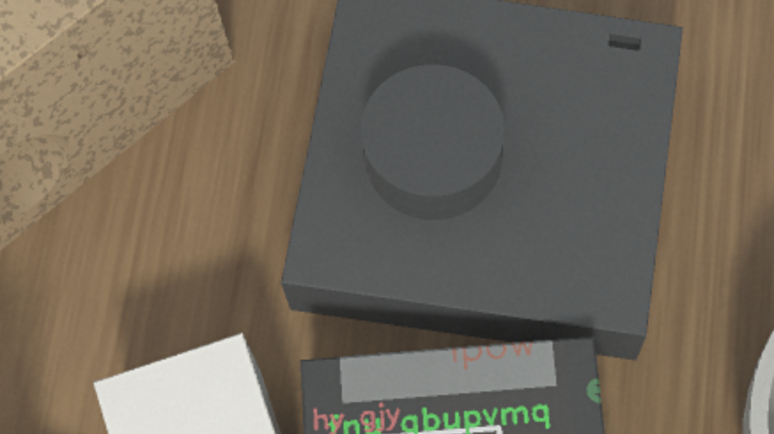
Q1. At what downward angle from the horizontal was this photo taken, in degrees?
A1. roughly 69 degrees

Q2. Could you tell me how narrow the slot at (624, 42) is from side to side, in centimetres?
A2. roughly 0.4 centimetres

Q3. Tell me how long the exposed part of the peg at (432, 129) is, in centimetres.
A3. roughly 1.9 centimetres

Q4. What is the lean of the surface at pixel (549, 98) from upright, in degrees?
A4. roughly 90 degrees

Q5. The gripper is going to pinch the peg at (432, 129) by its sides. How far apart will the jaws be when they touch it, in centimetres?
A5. roughly 4.1 centimetres

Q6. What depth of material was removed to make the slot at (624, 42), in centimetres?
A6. roughly 0.4 centimetres

